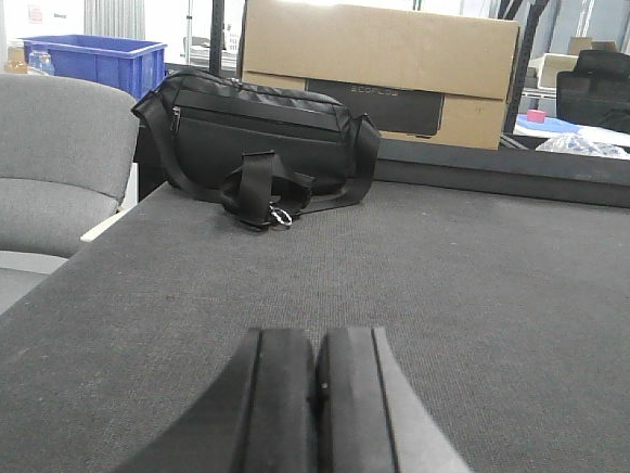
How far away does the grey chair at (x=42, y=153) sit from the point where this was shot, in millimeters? 1167
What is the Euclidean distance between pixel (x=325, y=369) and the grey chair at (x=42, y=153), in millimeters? 1247
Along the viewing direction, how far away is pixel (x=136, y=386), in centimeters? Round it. 36
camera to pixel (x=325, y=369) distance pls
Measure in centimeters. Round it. 9
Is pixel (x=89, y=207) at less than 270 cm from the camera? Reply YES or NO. YES
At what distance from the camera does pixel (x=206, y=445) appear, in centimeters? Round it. 7
